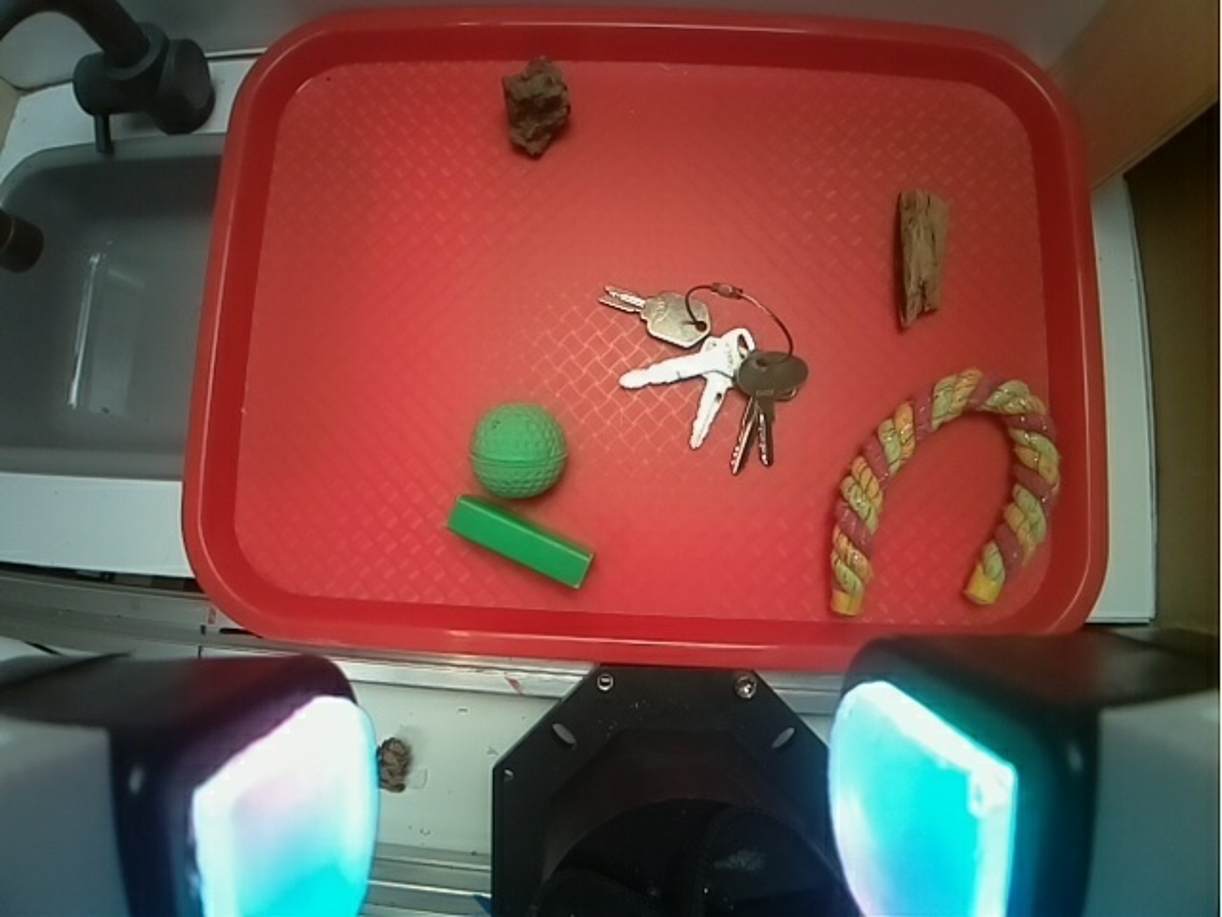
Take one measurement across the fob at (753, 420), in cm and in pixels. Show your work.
True size ~ 6.5 cm
Opposite edges: (733, 472), (781, 351)
Apparent size = sqrt((781 - 733)**2 + (472 - 351)**2) = 130 px
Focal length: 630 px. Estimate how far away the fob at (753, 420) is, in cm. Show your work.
Depth = focal length * true size / apparent size = 630 * 6.5 / 130 = 31.5 cm
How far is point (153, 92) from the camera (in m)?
0.323
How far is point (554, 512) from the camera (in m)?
0.315
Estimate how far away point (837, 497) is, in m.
0.310
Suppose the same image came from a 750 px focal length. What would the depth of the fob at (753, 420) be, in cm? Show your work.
Depth = focal length * true size / apparent size = 750 * 6.5 / 130 = 37.5 cm
